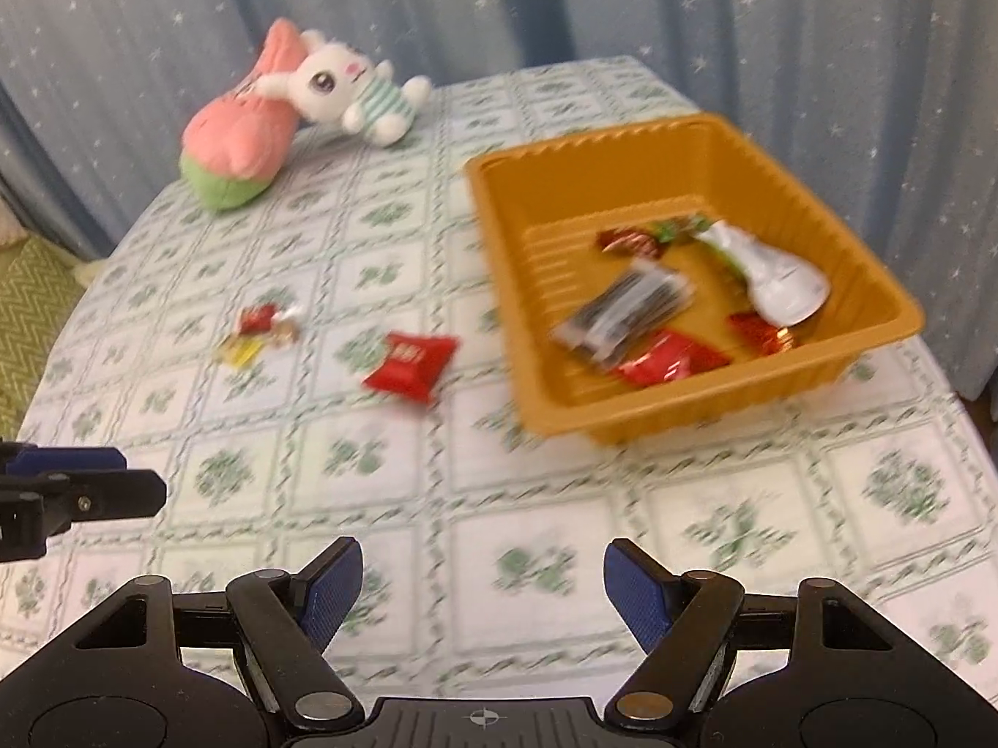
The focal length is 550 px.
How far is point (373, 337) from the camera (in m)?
0.389
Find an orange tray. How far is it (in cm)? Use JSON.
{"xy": [873, 281], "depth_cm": 23.3}
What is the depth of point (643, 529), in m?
0.256
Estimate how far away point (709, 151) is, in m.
0.378
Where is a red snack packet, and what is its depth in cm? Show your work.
Location: (410, 369)
Opposite edges: (386, 350), (440, 377)
Span in pixels = sqrt((440 - 386)^2 + (377 - 350)^2) = 60 px
Actual span ≈ 3.7 cm
Distance from the camera = focal length * actual span / span in pixels = 550 * 3.7 / 60 = 33.9 cm
